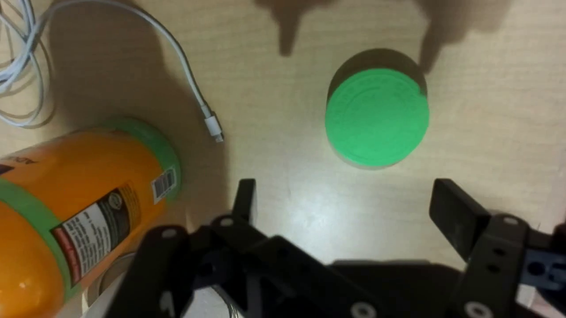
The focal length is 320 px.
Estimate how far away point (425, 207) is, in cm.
26.4
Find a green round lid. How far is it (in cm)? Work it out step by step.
Position in the image: (378, 105)
Opposite edges: (325, 117), (428, 117)
Size in the image = 428 - 325 = 103 px
True size ≈ 6.9 cm
Distance from the camera = focal length * true size / size in the image = 320 * 6.9 / 103 = 21.4 cm
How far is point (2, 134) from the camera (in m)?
0.30
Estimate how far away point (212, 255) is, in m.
0.11
